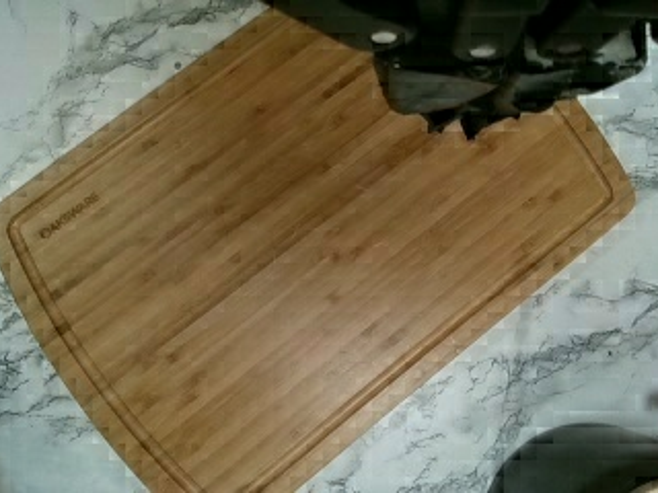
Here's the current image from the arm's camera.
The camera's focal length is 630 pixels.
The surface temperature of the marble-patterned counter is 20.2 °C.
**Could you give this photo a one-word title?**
Countertop

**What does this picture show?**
A wooden cutting board lies on a white and grey marble-patterned surface, with a black gripper above it and a dark rounded object in the bottom right corner.

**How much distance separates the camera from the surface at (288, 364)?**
The range from the camera to the surface at (288, 364) is 44.9 centimeters.

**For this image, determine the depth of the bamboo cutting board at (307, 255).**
The depth at the bamboo cutting board at (307, 255) is 46.2 centimeters.

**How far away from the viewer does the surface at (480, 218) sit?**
Relative to the camera, the surface at (480, 218) sits at a depth of 46.5 centimeters.

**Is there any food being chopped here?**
No, there's no food in view.

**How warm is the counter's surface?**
20.2 °C

